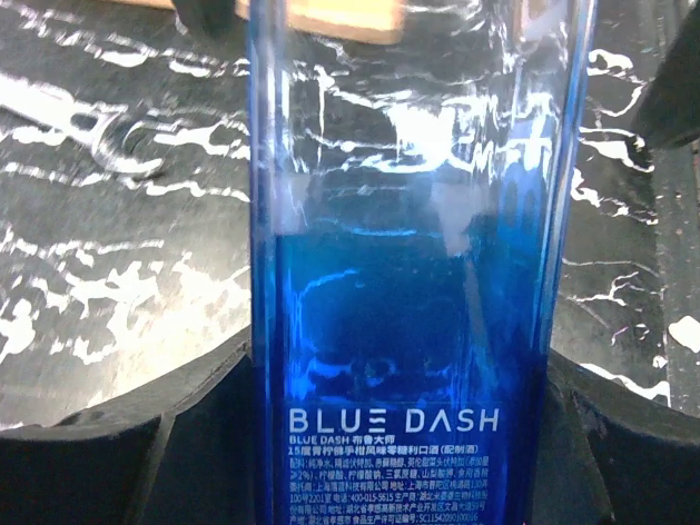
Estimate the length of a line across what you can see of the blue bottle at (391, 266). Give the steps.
Actual size ≈ 5.7 cm
Endpoints: (253, 266), (559, 266)
Size in the image = 559 - 253 = 306 px
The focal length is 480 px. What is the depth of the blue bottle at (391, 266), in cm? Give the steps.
Depth = focal length * actual size / size in the image = 480 * 5.7 / 306 = 8.9 cm
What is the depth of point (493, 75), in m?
0.083
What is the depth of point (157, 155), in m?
0.273
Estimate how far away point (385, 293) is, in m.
0.088
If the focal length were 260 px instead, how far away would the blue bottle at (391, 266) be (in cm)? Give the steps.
Depth = focal length * actual size / size in the image = 260 * 5.7 / 306 = 4.8 cm
